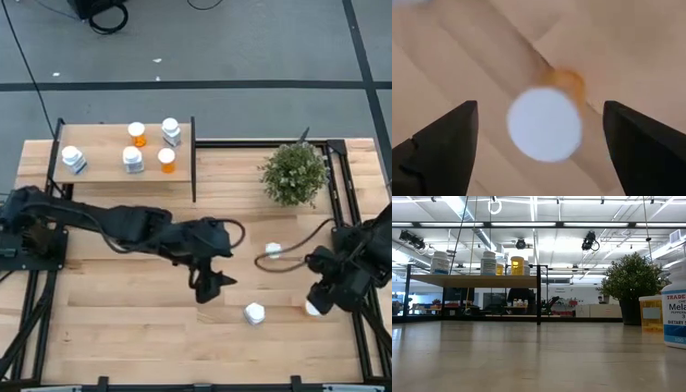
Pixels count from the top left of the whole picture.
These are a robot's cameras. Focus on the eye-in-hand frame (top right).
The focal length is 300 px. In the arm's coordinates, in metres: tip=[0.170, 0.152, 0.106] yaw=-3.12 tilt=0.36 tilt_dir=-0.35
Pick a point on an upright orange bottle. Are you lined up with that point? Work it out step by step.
Upright orange bottle: pixel (546, 119)
Where the gripper would land: (584, 50)
Error right in the picture ≈ -0.012 m
Error up in the picture ≈ -0.029 m
Picture right, in the arm's axes = (cos(yaw), sin(yaw)) = (cos(-3.12), sin(-3.12)) = (-1.000, -0.022)
Picture up, in the arm's axes = (-sin(yaw), cos(yaw)) = (0.022, -1.000)
Move = error right · picture right + error up · picture up = -0.012 · (-1.000, -0.022) + (-0.029) · (0.022, -1.000) = (0.011, 0.029) m
New position = tip + move = (0.170, 0.152) + (0.011, 0.029) = (0.181, 0.181) m
Distance to move = √(0.011² + 0.029²) = 0.031 m
Lined up (within 0.02 m)? 0.031 ≥ 0.02, so no
